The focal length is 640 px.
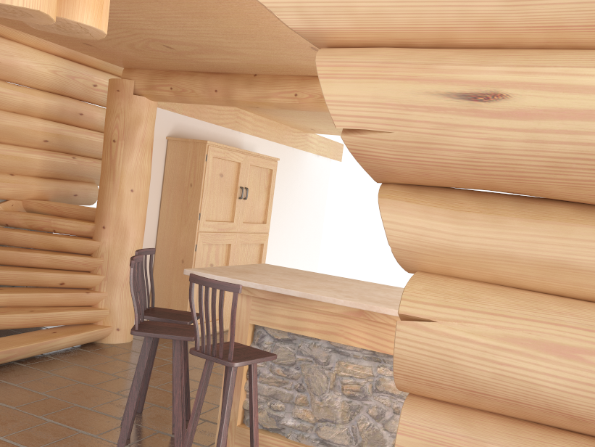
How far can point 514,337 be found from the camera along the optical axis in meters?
2.10

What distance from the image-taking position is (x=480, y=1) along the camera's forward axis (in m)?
2.23

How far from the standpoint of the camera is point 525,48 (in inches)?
89.9

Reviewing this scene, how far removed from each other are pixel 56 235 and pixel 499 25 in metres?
6.09

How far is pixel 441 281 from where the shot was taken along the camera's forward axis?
92.1 inches

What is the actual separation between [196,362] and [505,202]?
16.8ft

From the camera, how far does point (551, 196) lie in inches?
86.6

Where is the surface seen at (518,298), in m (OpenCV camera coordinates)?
(0.76, 0.26, 2.18)

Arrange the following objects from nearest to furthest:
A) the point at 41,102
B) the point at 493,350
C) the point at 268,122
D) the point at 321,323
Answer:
the point at 493,350 < the point at 321,323 < the point at 41,102 < the point at 268,122

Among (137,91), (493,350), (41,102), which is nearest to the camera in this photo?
(493,350)

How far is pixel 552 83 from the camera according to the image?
205 centimetres

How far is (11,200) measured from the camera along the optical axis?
7.56 metres

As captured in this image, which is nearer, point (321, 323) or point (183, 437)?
point (321, 323)

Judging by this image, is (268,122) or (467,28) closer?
(467,28)

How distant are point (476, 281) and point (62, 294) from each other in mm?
5473

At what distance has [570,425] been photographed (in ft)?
6.94

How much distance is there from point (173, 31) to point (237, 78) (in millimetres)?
1437

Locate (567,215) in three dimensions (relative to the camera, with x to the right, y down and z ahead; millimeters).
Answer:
(928, -29, 2190)

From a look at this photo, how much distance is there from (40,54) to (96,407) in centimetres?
441

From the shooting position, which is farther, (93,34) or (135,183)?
(135,183)

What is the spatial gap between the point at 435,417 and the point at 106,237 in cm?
556

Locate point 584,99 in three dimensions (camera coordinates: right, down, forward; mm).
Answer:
(896, -386, 1995)

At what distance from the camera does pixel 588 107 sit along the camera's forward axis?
6.51 feet
